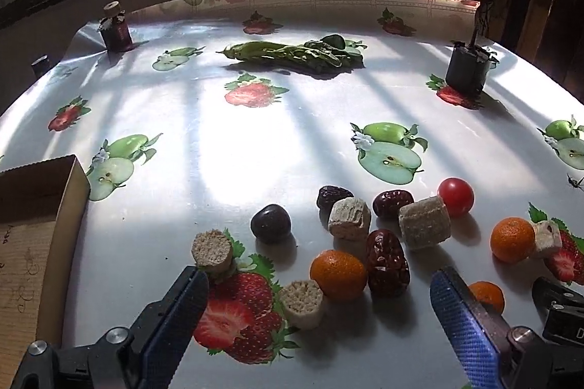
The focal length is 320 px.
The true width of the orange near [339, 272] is 3 centimeters.
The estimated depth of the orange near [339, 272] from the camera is 17 centimeters.
